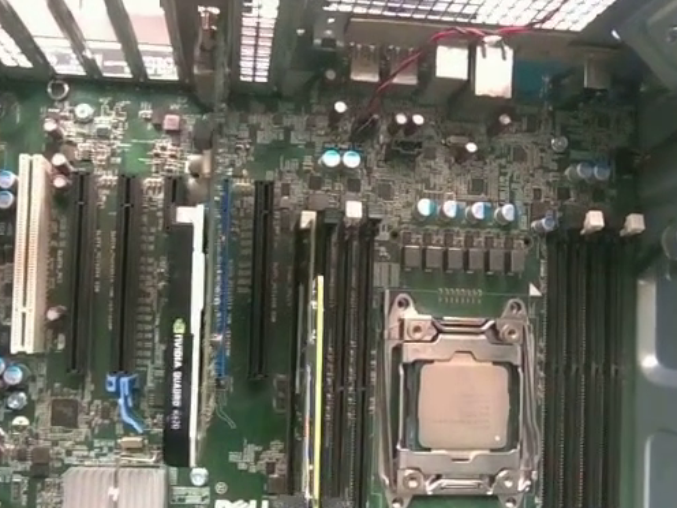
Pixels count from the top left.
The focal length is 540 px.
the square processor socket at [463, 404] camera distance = 0.251 meters
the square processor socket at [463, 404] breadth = 0.044 meters
